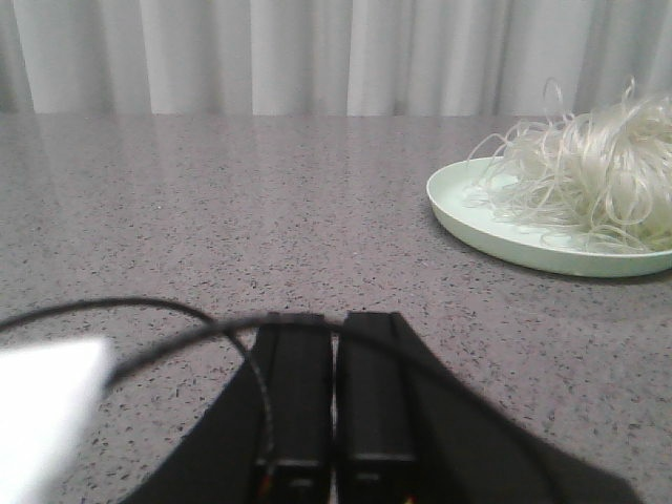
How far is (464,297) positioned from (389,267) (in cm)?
5.1

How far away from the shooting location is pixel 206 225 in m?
0.37

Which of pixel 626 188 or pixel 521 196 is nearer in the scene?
pixel 626 188

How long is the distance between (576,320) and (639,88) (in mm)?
573

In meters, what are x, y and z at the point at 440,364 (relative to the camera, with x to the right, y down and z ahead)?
(0.019, 0.024, 0.093)

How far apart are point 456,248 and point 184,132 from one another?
39.5cm

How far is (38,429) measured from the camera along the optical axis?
0.09 metres

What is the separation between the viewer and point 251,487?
6.4 centimetres

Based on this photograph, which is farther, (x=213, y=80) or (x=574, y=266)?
(x=213, y=80)

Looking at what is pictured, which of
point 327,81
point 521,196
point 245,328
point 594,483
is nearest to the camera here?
point 594,483

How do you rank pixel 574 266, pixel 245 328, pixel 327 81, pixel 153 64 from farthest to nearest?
pixel 327 81 → pixel 153 64 → pixel 574 266 → pixel 245 328

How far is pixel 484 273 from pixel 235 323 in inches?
8.93

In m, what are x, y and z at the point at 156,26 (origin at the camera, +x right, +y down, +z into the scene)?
(-0.223, -0.250, 0.643)

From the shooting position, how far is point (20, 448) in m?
0.08

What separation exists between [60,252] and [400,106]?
0.51 m

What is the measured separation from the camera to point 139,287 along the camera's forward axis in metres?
0.29

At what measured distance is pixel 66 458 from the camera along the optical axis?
0.18 metres

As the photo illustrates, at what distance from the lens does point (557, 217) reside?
364mm

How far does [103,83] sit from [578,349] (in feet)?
2.21

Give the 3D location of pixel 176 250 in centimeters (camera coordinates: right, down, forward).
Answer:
(-10.4, 1.4, 33.5)

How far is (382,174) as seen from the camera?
474 millimetres

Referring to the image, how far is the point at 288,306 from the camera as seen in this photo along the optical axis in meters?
0.28

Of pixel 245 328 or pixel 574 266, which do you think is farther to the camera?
pixel 574 266
